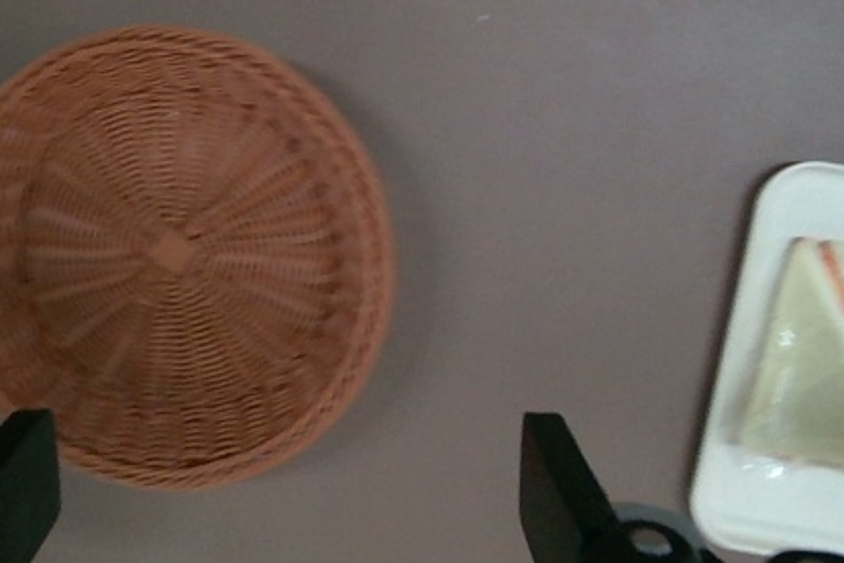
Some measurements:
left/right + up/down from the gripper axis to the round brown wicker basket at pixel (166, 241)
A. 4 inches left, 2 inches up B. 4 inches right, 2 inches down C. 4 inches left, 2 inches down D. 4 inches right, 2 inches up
C
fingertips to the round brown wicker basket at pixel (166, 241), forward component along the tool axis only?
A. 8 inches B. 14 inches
B
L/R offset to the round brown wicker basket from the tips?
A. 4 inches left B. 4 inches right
A
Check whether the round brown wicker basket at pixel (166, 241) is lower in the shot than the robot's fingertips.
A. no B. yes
A
